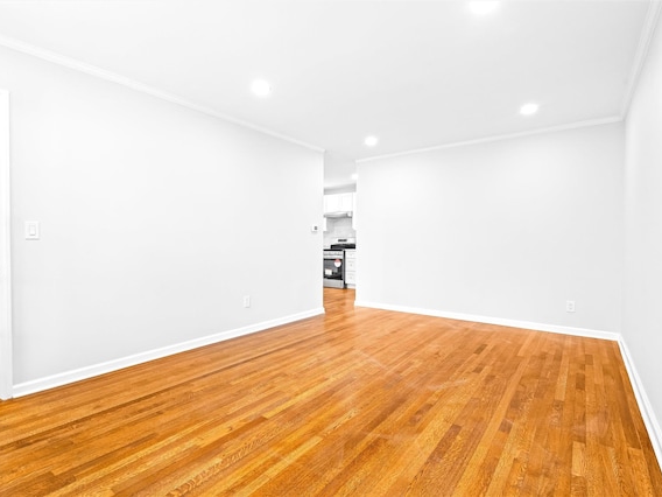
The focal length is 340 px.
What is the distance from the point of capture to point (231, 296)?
3.85 metres

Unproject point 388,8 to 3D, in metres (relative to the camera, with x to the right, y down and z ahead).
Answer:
(0.34, -1.42, 2.05)

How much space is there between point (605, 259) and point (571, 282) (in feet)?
1.37

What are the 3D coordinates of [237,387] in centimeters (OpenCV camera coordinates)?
(-70, 103, 254)

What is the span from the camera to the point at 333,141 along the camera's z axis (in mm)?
4756

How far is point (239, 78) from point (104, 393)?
266cm

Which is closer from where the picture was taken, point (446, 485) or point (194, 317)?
point (446, 485)

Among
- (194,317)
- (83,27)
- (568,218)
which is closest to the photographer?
(83,27)

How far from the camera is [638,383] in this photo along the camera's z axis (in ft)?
8.27

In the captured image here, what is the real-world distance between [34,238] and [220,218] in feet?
5.31

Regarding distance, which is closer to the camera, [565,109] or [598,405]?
[598,405]

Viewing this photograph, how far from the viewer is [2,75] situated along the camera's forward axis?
2308 millimetres

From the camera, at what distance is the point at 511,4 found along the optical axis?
202cm

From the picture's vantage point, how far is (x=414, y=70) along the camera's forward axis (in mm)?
2777

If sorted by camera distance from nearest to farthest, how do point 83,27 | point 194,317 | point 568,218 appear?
1. point 83,27
2. point 194,317
3. point 568,218

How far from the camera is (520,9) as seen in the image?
206 cm

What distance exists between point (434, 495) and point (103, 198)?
305 centimetres

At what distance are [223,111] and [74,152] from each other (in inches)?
58.7

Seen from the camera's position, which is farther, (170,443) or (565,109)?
(565,109)

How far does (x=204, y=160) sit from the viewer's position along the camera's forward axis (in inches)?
140

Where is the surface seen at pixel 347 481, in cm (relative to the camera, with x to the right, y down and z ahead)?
(7, 105, 156)

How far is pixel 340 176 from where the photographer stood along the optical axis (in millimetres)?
7206

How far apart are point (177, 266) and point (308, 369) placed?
1.61m
